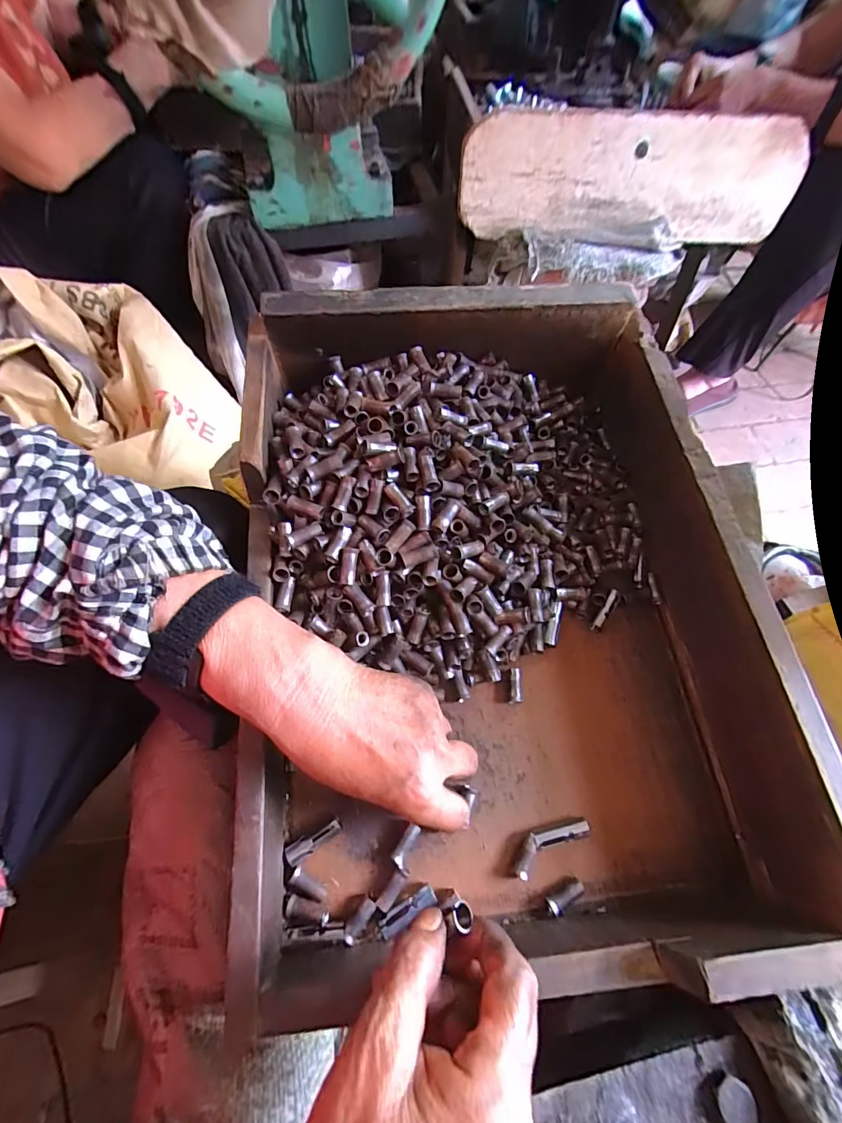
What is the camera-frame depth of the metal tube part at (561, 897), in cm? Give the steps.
Opposite edges: (580, 880), (547, 914)
Actual span across the line of sight ~ 3.0 cm
Span in the image = sqrt((580 - 547)**2 + (914 - 880)**2) = 47 px
Focal length ~ 450 px
Distance = focal length * actual span / span in the image = 450 * 3.0 / 47 = 28.7 cm
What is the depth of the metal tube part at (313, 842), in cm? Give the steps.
Opposite edges: (284, 862), (339, 820)
Actual span across the line of sight ~ 4.5 cm
Span in the image = sqrt((339 - 284)**2 + (862 - 820)**2) = 69 px
Distance = focal length * actual span / span in the image = 450 * 4.5 / 69 = 29.3 cm
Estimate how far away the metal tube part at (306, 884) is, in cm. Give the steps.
Opposite edges: (291, 873), (323, 902)
Actual span across the line of sight ~ 2.7 cm
Span in the image = sqrt((323 - 291)**2 + (902 - 873)**2) = 43 px
Distance = focal length * actual span / span in the image = 450 * 2.7 / 43 = 28.3 cm
